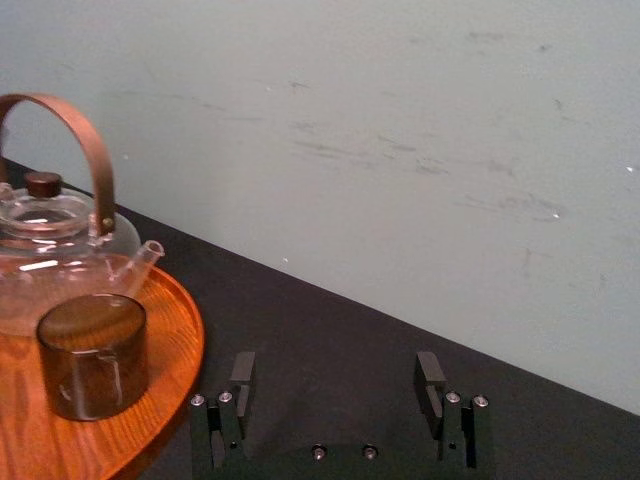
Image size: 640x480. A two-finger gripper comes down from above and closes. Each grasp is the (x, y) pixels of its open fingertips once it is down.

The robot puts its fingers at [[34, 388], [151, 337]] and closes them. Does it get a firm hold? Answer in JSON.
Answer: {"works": true}

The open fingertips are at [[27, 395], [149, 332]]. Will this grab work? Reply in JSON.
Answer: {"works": true}

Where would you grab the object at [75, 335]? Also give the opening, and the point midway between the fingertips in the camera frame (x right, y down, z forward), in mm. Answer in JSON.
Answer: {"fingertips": [[19, 373], [162, 346]], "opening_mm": 87, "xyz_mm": [-158, 79, 274]}

